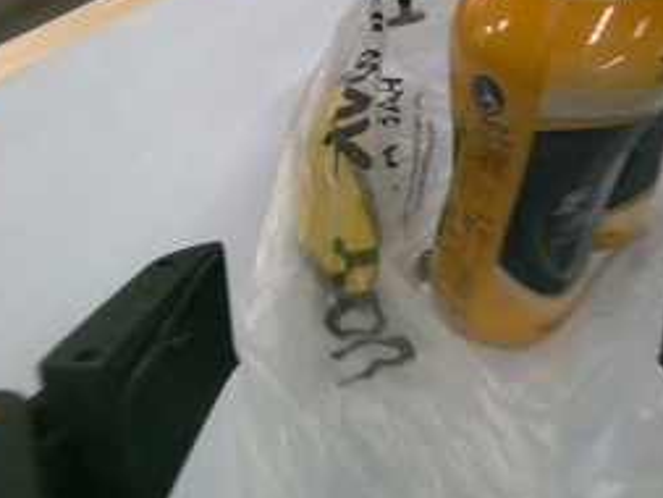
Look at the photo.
Prompt: From the camera, how far is the point at <659, 271>?
Response: About 9.4 inches.

Prompt: Which is closer: the point at <82, 439>, the point at <365, 318>?
Response: The point at <82, 439>.

Prompt: How far does the point at <347, 399> sit from the point at <446, 425>?
Response: About 1.5 inches.

Prompt: Could you check if the point at <347, 399> is closer to the camera than 10 inches?
Response: Yes.

Prompt: Which has the lower depth value, the point at <446, 425> or the point at <3, 121>?
Response: The point at <446, 425>.

